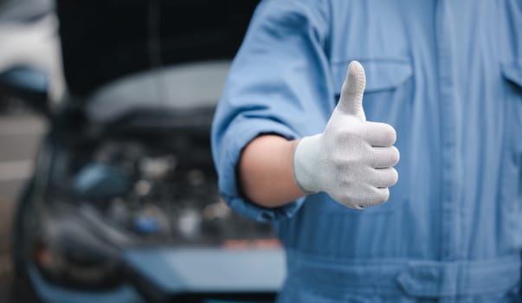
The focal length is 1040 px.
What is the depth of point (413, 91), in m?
1.34
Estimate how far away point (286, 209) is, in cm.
133.3
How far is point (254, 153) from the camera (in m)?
1.27
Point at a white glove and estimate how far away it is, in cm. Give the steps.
Position in the image: (349, 151)
Edges: (345, 205), (357, 63)
Span in the image = √((357 − 345)² + (205 − 63)²) = 143 px
True span ≈ 16.0 cm
Depth = focal length × true span ÷ span in the image = 1040 × 16.0 ÷ 143 = 116.4 cm
